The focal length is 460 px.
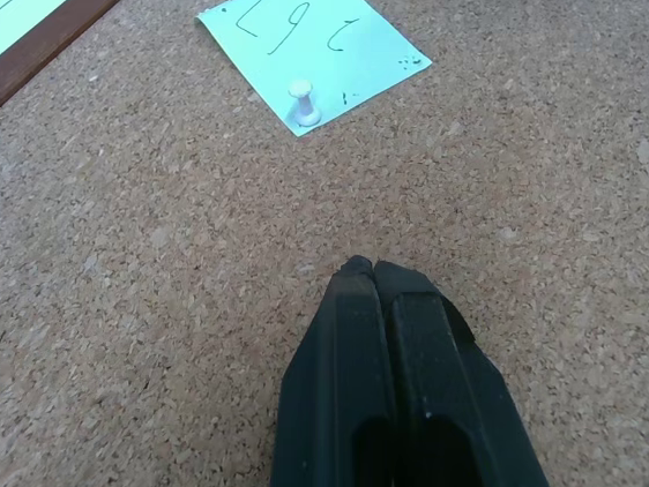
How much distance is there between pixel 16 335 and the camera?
10.7cm

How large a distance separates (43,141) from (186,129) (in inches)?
1.78

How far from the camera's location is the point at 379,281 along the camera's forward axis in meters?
0.092

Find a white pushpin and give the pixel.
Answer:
(300, 100)

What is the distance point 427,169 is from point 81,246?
0.306 ft

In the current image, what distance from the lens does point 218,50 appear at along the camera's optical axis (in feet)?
0.507

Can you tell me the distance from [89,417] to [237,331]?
0.115ft

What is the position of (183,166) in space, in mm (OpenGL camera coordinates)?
(-40, 22, -129)

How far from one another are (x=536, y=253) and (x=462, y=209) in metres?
0.020

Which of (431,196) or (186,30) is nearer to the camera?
(431,196)

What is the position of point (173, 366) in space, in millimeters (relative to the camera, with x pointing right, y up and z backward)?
(-33, -27, -100)

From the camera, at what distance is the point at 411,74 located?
0.140 meters

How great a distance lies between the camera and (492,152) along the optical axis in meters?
0.122

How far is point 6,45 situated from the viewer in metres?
0.168

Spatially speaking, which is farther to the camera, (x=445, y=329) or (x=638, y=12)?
(x=638, y=12)

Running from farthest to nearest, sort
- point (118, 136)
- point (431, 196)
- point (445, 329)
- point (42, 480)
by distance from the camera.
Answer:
1. point (118, 136)
2. point (431, 196)
3. point (42, 480)
4. point (445, 329)

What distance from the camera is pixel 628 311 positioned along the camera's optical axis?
97 mm

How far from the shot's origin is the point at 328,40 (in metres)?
0.151
